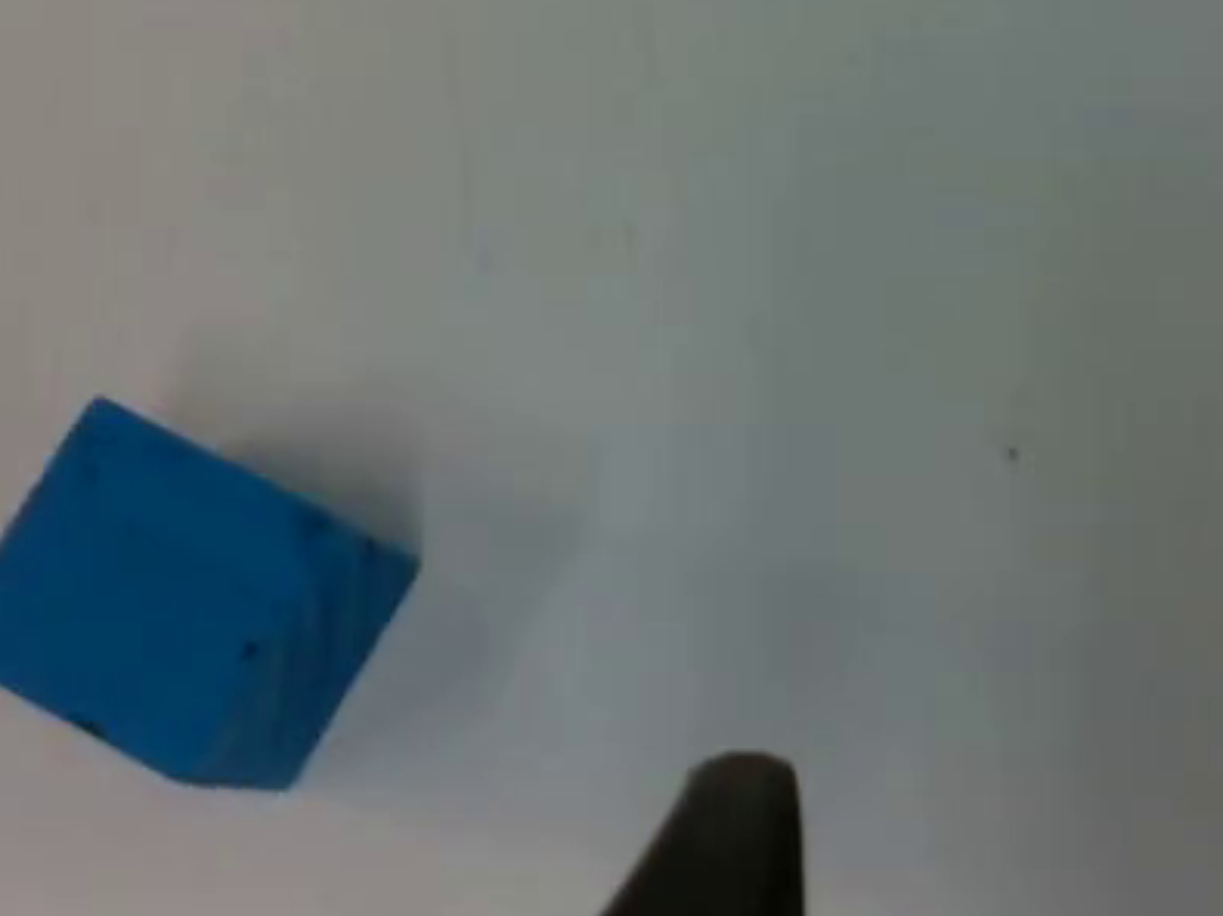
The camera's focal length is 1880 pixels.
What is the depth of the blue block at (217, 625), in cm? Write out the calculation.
Actual size ≈ 6.3 cm
Edge pixels: (21, 517), (341, 694)
Apparent size = sqrt((341 - 21)^2 + (694 - 517)^2) = 366 px
Depth = focal length * actual size / apparent size = 1880 * 6.3 / 366 = 32.4 cm
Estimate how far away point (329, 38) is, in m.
0.396
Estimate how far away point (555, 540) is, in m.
0.365
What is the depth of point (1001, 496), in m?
0.363
